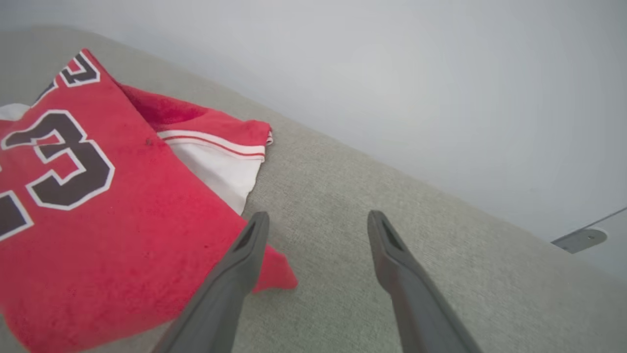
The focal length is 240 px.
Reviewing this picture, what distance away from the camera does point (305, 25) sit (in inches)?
12.83

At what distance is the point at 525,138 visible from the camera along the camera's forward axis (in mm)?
310

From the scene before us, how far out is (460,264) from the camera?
8.74 inches

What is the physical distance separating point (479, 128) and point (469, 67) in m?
0.087

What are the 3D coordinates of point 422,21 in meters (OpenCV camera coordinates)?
(0.128, -0.177, 0.272)

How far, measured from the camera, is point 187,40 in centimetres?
41.7

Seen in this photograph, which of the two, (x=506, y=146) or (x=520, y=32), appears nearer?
(x=520, y=32)

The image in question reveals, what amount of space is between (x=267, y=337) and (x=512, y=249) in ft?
0.837

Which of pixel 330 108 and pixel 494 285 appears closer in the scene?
pixel 494 285

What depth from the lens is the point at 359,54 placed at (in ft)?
1.063

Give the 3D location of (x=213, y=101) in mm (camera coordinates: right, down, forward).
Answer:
(-134, -100, 328)

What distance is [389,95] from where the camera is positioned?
346 millimetres

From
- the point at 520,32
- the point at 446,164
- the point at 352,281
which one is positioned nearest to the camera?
the point at 352,281

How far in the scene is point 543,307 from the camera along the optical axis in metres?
0.212

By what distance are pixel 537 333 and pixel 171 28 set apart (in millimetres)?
628

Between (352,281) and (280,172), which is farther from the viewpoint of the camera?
(280,172)

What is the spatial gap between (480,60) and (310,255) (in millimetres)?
291

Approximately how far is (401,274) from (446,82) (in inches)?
12.18

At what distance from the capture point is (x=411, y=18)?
0.901 feet

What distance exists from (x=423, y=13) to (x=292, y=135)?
203 mm

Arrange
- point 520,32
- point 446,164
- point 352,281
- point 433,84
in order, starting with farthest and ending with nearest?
point 446,164 > point 433,84 > point 520,32 > point 352,281

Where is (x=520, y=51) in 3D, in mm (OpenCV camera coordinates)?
(229, -136, 254)

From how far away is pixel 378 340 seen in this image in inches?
6.83
